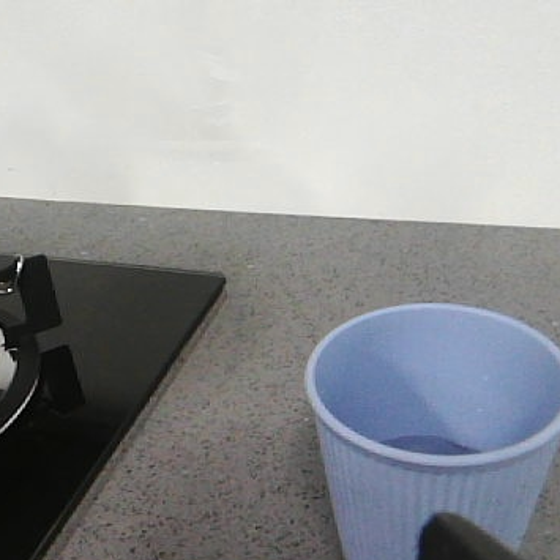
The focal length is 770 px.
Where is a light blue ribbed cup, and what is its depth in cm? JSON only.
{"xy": [445, 403], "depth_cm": 30.0}
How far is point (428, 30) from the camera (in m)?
0.48
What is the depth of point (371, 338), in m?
0.28
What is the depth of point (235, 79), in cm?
54.5
